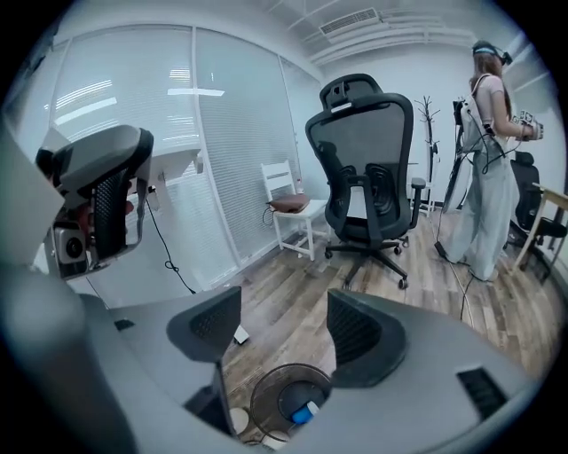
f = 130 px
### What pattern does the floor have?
Wood-grain planks

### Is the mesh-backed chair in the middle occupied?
No, nobody is sitting in it.

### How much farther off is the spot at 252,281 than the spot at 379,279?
23.3 cm

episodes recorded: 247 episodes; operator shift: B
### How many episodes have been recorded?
247 episodes have been recorded.

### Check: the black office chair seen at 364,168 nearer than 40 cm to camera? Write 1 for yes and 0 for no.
0

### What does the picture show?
A fisheye view from a gripper shows an office with chairs, a glass partition, a waste bin and a person standing at the right wearing headgear.

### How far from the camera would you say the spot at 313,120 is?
57.2 cm

